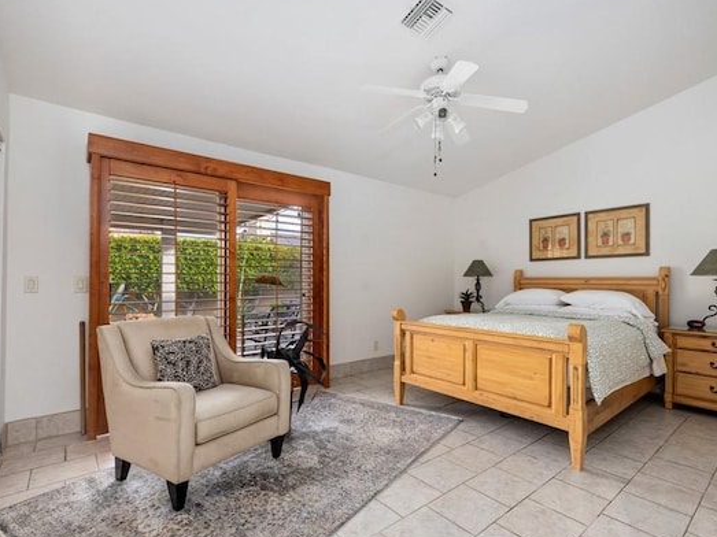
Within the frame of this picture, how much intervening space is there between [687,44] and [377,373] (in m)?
4.27

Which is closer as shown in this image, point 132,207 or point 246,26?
point 246,26

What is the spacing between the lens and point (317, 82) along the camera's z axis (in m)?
3.16

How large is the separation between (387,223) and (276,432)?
10.4 feet

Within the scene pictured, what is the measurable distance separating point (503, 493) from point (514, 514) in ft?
0.63

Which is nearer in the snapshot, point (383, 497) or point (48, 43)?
point (383, 497)

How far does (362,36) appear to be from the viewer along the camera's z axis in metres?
2.71

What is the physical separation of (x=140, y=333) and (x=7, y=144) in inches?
64.4

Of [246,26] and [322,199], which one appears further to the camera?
[322,199]

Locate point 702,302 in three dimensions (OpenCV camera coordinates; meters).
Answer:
(3.25, 0.32, 3.55)

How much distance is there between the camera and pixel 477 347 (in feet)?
9.92

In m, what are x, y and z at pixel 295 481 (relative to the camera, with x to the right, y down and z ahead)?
(-0.35, 1.21, 2.30)

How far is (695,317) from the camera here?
11.8ft

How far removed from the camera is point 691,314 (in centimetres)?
361

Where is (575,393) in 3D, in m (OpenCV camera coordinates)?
(1.34, 0.78, 2.38)

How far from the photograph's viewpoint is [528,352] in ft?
8.77

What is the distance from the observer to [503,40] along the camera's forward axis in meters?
2.84

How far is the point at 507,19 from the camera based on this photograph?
8.72 ft

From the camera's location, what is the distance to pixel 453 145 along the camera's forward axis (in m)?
4.37

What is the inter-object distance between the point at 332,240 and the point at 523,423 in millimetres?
2679

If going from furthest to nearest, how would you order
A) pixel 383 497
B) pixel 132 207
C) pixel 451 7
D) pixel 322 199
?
pixel 322 199 → pixel 132 207 → pixel 451 7 → pixel 383 497

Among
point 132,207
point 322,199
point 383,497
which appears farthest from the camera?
point 322,199

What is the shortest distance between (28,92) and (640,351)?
4.84 m
